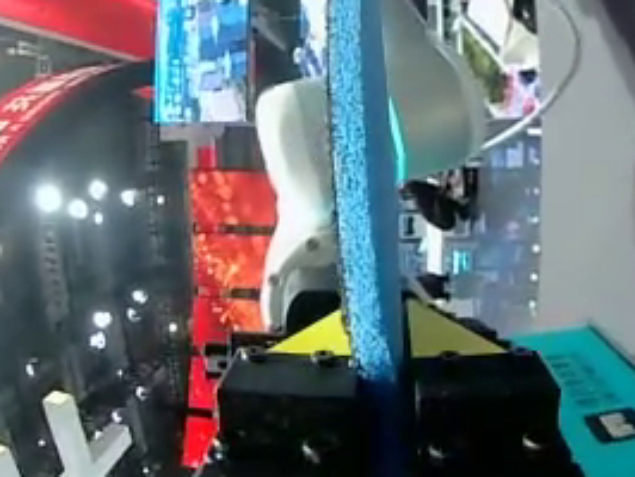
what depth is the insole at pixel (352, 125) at That's 8 centimetres.
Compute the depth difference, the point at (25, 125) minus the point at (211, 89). The point at (25, 125) is 168 centimetres farther back.
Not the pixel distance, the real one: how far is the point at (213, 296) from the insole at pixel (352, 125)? It's about 676 centimetres.
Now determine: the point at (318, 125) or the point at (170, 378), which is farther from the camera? I think the point at (170, 378).
